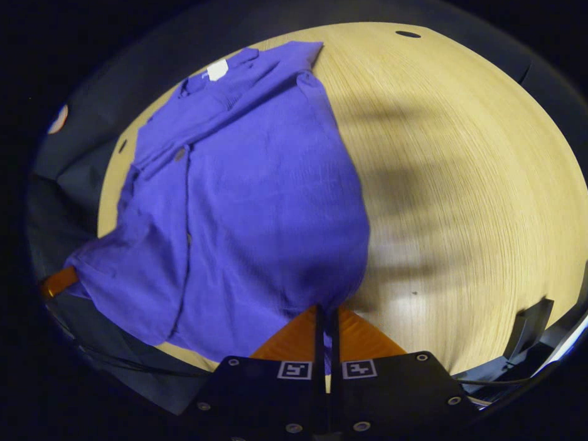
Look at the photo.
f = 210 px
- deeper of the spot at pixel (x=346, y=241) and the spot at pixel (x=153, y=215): The spot at pixel (x=153, y=215).
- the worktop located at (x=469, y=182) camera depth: 13 cm.
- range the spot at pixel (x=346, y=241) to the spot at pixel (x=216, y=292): 14 cm.
